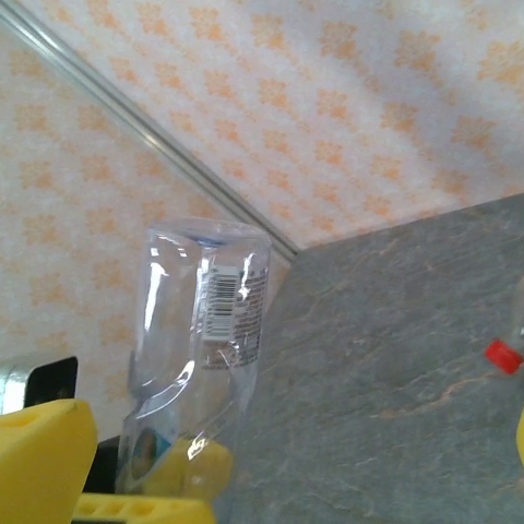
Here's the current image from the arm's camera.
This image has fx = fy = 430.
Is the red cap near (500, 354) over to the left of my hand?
no
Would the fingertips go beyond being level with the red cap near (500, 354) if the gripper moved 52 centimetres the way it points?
yes
